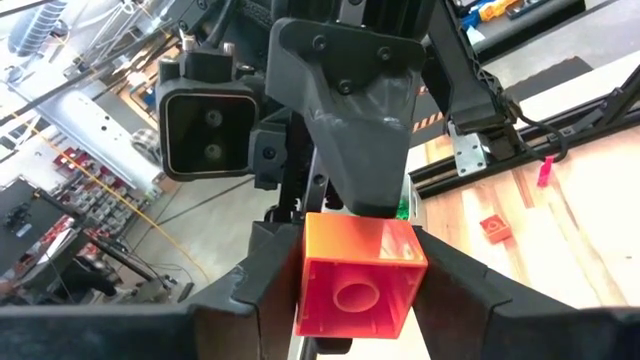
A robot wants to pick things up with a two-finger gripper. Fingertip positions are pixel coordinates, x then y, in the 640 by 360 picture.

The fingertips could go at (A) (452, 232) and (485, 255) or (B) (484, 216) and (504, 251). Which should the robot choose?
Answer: B

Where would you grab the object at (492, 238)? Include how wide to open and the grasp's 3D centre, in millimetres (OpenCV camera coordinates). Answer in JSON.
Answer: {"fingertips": [[480, 239], [515, 223]], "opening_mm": 53, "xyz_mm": [263, 73, 484]}

